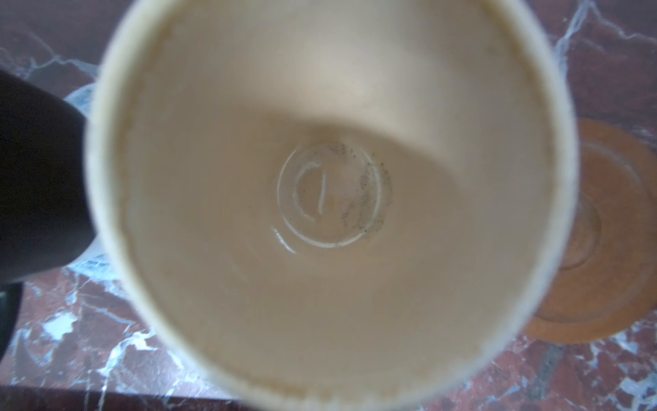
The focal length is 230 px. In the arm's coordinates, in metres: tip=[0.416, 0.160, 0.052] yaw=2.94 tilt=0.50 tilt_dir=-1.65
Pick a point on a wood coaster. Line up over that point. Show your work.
Wood coaster: at (573, 306)
Spot straight below the gripper: (321, 301)
Error right in the image: about 0.132 m
Error up in the image: about 0.003 m
Image right, in the arm's axes = (cos(yaw), sin(yaw)) = (cos(2.94), sin(2.94)) = (-0.980, 0.200)
Image up, in the arm's axes = (-sin(yaw), cos(yaw)) = (-0.200, -0.980)
Move = error right * image right + error up * image up = 0.132 * (-0.980, 0.200) + 0.003 * (-0.200, -0.980) = (-0.130, 0.023) m
Target = tip + move = (0.416, 0.160) + (-0.130, 0.023) = (0.286, 0.183) m
Length of the move = sqrt((-0.130)^2 + 0.023^2) = 0.132 m
Lined up to begin with (within 0.02 m)? 0.132 >= 0.02, so no
